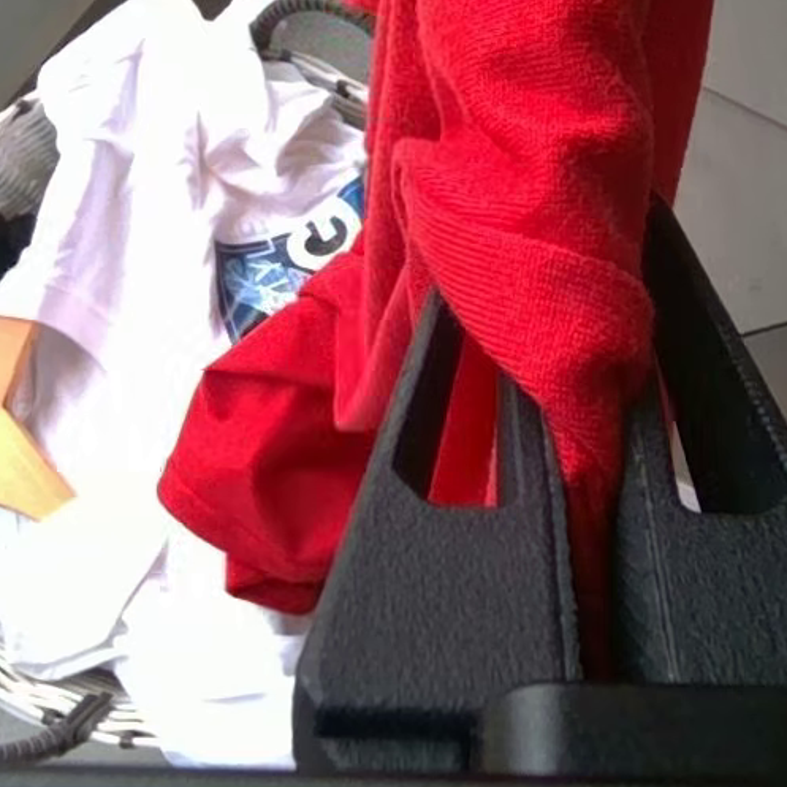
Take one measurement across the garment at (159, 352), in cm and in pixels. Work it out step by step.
True span: about 36.2 cm
Endpoints: (117, 675), (204, 20)
Apparent span = sqrt((204 - 117)^2 + (675 - 20)^2) = 661 px
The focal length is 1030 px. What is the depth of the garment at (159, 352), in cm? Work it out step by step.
Depth = focal length * true span / apparent span = 1030 * 36.2 / 661 = 56.4 cm
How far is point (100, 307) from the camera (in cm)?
59.0
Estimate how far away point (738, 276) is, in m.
0.995
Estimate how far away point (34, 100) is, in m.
0.604
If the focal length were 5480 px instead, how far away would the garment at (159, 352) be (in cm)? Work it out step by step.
Depth = focal length * true span / apparent span = 5480 * 36.2 / 661 = 300.1 cm
